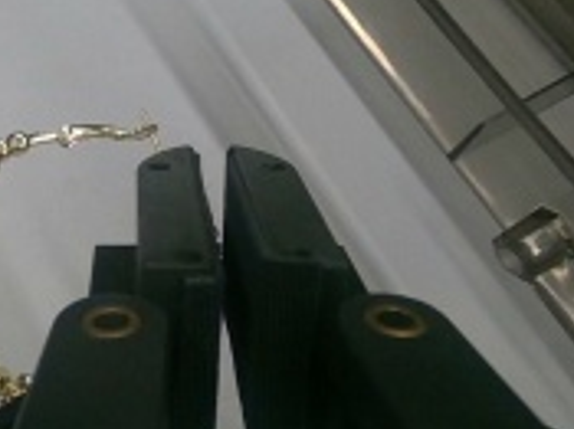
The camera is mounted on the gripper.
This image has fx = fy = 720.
the spot at (8, 63) depth value (centimeters): 18.0
the spot at (270, 257) depth estimate (centimeters): 7.6
camera-to-spot at (500, 276) distance (centimeters): 19.1
depth of the spot at (178, 70) (centimeters): 19.1
farther target (the spot at (113, 171), the spot at (201, 302)): spot at (113, 171)
range to the spot at (526, 73) (centimeters): 21.6
